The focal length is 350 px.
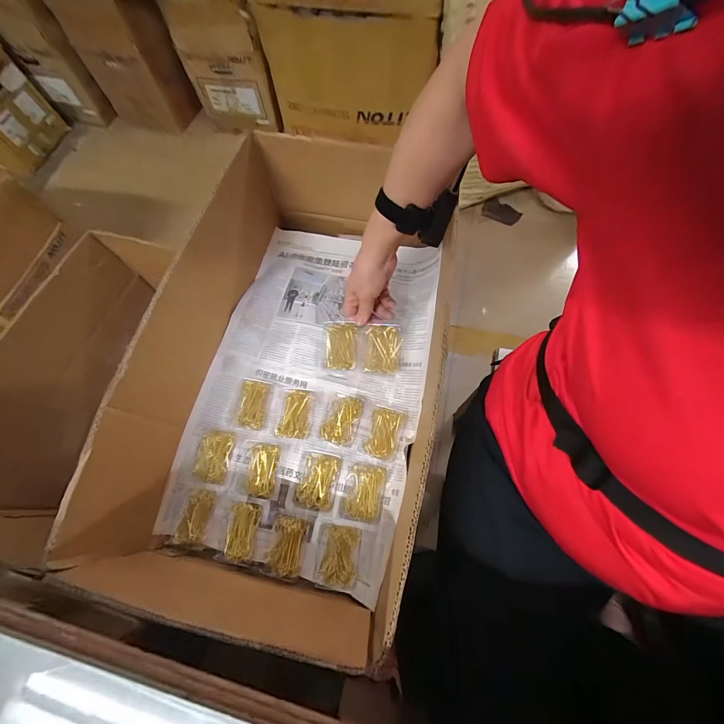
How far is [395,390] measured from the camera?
1.828 feet

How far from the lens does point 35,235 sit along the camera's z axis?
0.974 metres

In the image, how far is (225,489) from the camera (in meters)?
0.506

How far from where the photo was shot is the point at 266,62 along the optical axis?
1419mm

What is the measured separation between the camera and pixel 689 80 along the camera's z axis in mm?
141

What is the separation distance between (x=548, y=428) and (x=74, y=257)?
991mm

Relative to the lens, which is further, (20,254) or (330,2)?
(330,2)

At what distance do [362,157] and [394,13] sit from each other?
1.003m

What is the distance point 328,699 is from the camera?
33.1 cm

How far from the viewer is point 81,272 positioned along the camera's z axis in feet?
2.652

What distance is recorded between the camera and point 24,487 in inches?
29.87

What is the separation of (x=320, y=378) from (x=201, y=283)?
230 millimetres

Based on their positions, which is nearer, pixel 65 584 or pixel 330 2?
pixel 65 584

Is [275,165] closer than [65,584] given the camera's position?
No

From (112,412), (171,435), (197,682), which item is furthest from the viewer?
(171,435)

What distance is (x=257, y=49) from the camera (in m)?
1.338

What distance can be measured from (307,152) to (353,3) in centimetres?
92.3

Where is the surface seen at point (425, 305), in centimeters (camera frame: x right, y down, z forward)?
(9.8, -8.7, 53.2)

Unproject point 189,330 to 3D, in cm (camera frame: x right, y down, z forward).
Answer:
(-24.9, -4.5, 50.3)

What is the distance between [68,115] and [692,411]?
8.947 feet

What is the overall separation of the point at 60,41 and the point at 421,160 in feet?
6.931

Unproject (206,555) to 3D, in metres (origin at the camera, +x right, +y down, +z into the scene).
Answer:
(-0.222, 0.276, 0.497)

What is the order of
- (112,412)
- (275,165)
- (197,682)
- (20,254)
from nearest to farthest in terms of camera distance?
(197,682)
(112,412)
(275,165)
(20,254)
